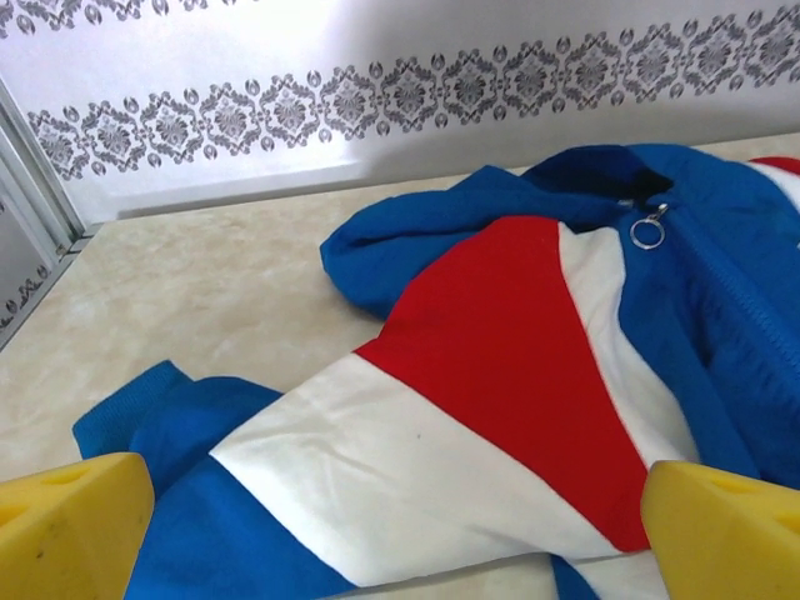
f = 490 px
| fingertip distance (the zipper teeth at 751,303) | 0.23 m |
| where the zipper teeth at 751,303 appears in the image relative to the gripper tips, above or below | above |
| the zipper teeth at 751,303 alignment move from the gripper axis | right 0.17 m, down 0.03 m |
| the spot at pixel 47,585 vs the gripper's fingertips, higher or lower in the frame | lower |
